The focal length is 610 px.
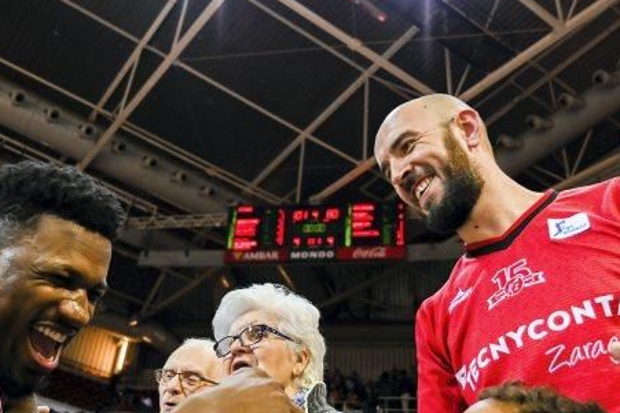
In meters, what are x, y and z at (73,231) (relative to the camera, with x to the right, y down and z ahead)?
(-0.68, 0.07, 1.75)

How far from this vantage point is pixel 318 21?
9.38 metres

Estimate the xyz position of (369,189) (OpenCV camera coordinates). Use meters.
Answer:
(1.36, -0.40, 14.26)

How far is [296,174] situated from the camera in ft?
44.3

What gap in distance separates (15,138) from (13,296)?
12718mm

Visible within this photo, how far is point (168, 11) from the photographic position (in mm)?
9779

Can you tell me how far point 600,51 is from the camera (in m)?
10.3

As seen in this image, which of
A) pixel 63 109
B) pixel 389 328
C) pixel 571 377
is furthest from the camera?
pixel 389 328

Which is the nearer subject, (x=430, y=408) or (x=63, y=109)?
(x=430, y=408)

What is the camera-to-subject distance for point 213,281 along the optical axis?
18190mm

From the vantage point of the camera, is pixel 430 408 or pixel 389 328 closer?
pixel 430 408

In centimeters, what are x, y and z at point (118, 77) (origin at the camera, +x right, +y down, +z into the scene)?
(-345, -231, 1097)

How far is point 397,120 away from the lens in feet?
7.89

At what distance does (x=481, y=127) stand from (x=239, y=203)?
10.7 metres

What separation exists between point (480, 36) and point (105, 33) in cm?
621

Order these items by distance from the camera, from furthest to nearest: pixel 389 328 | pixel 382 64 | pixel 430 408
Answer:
1. pixel 389 328
2. pixel 382 64
3. pixel 430 408

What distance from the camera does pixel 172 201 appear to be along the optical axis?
12.8 meters

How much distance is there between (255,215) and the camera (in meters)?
11.3

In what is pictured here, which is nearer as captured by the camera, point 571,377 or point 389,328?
point 571,377

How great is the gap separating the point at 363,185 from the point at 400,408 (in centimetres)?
528

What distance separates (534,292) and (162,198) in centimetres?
1164

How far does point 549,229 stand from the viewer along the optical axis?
190 centimetres

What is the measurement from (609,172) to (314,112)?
17.3ft
